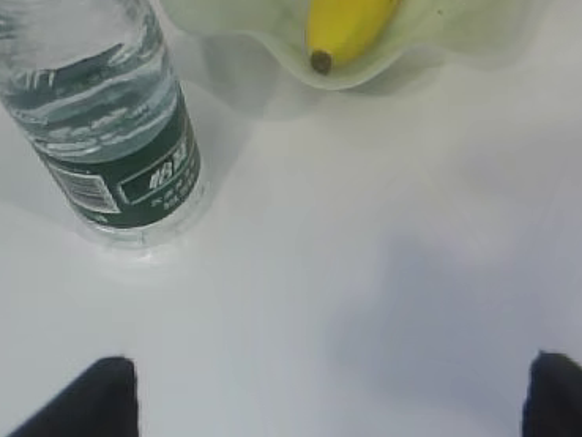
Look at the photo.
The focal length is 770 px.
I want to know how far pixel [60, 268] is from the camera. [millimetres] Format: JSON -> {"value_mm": 347}
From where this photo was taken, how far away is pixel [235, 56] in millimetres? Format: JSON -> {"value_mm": 396}
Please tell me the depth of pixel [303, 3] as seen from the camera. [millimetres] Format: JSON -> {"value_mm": 408}
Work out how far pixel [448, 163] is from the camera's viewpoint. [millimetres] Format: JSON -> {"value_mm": 363}
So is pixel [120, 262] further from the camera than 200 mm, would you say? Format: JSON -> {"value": true}
